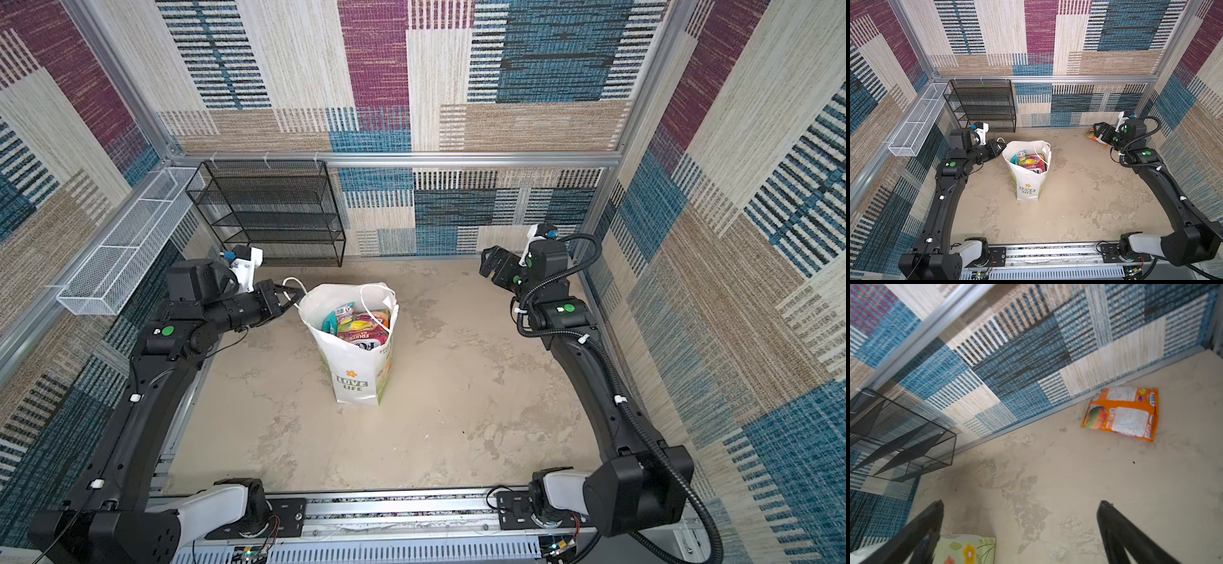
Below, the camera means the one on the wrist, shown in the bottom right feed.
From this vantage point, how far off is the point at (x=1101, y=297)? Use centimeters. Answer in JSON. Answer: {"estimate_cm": 34.5}
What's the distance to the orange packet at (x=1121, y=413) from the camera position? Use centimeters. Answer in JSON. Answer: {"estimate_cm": 39.5}
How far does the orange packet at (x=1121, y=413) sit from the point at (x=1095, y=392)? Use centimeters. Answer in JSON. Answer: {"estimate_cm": 12.2}
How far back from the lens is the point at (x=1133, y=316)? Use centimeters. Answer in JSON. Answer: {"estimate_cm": 38.1}
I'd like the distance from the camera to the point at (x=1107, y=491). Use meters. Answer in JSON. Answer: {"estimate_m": 0.361}
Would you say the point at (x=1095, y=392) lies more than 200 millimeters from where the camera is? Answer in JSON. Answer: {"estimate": true}
